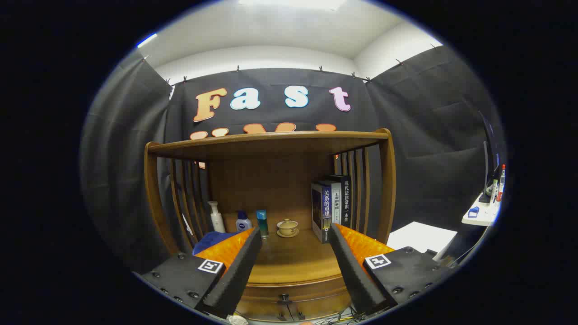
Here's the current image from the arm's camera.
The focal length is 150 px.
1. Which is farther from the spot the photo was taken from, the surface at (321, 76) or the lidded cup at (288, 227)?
The surface at (321, 76) is more distant.
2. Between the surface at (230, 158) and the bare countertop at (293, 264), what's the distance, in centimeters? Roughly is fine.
Roughly 46cm.
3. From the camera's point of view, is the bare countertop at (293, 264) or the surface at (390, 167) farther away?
The bare countertop at (293, 264) is the farther one.
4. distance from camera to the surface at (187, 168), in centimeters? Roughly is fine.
About 40cm from the camera.
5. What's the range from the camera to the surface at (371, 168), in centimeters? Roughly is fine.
About 101cm from the camera.
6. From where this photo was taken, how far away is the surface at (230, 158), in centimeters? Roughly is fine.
Its depth is about 50cm.
